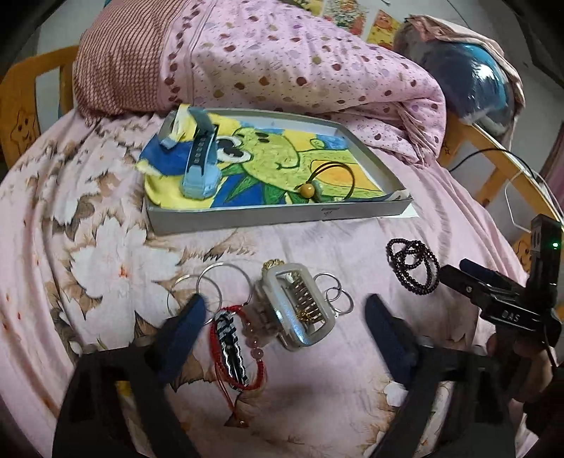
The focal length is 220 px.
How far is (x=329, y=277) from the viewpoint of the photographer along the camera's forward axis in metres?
0.20

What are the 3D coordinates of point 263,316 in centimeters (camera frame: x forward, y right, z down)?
(15.4, -1.5, 5.9)

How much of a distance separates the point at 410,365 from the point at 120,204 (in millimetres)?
259

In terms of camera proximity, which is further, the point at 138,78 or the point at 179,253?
the point at 138,78

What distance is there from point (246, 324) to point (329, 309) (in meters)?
0.06

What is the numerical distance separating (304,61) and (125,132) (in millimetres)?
341

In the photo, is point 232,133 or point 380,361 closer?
point 380,361

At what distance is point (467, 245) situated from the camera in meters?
0.30

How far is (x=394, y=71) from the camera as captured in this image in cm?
30.5

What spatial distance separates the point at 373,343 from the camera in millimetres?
163

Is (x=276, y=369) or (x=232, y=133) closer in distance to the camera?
(x=276, y=369)

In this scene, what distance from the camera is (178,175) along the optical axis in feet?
0.78

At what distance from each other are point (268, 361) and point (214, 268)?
0.09 m

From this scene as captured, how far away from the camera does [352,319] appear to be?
0.18m

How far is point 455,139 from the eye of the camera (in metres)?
0.46

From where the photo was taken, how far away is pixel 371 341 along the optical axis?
0.538 ft

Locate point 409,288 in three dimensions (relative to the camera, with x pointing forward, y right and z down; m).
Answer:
(0.214, 0.144, 0.058)

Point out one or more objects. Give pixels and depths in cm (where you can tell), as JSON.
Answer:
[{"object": "grey tray", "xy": [282, 215], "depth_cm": 21.4}, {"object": "yellow bead", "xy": [306, 191], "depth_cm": 25.7}, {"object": "red bracelet", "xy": [215, 347]}, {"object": "black cable", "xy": [488, 149]}, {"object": "blue watch", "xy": [199, 166], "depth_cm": 19.7}, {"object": "black bead necklace", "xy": [412, 266]}]
